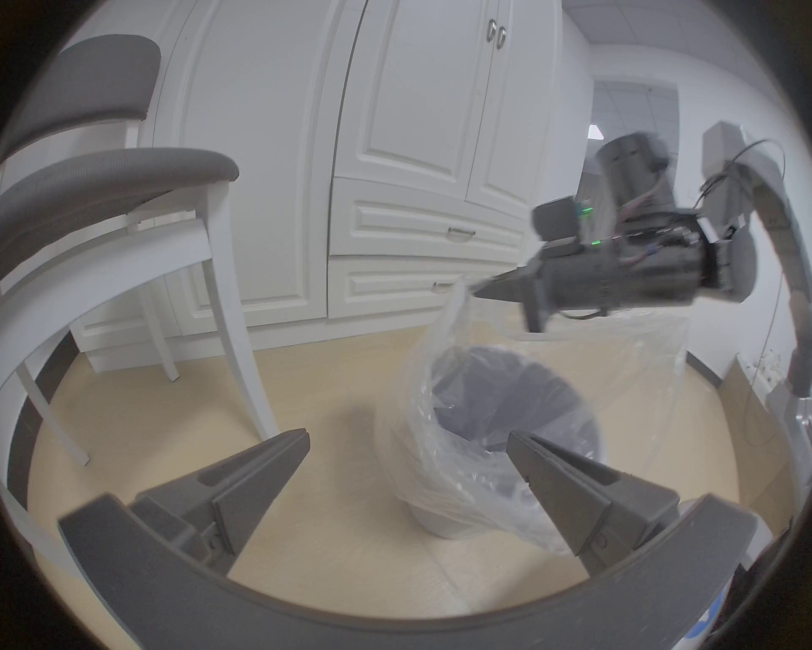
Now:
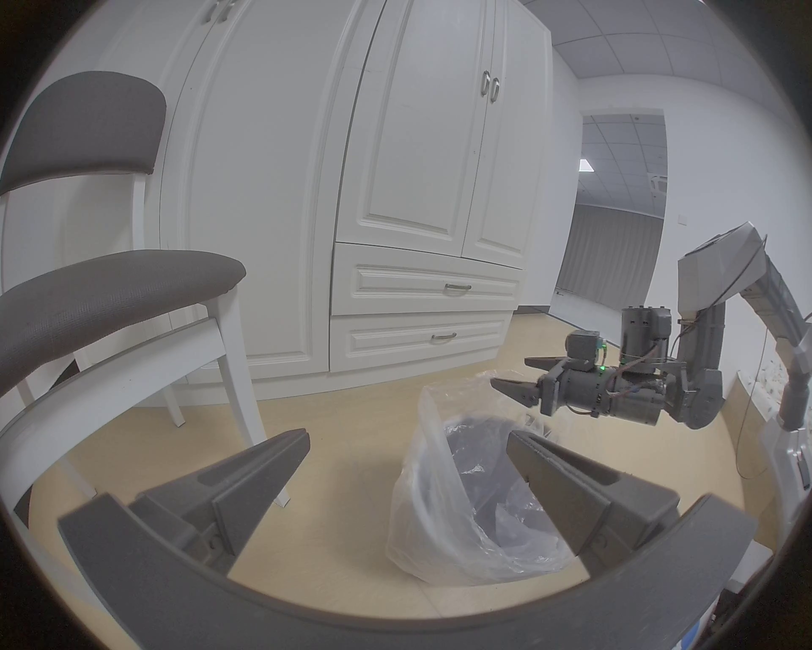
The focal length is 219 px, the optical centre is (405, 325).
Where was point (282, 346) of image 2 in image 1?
[278, 290]
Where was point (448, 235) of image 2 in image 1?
[453, 176]
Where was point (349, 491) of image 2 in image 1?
[348, 437]
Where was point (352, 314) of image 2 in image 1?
[350, 254]
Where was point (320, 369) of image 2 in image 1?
[318, 315]
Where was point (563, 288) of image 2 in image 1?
hidden
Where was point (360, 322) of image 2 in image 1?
[359, 264]
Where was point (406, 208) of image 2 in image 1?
[408, 145]
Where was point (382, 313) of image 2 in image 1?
[383, 254]
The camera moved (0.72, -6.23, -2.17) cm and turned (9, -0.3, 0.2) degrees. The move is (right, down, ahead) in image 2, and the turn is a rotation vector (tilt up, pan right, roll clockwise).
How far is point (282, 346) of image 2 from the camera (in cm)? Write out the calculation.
In image 1: (278, 290)
Lens distortion: too large to triangulate
Depth by eye ≈ 51.8 cm
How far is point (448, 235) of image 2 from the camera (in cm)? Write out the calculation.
In image 1: (453, 176)
Lens distortion: too large to triangulate
Depth by eye ≈ 62.2 cm
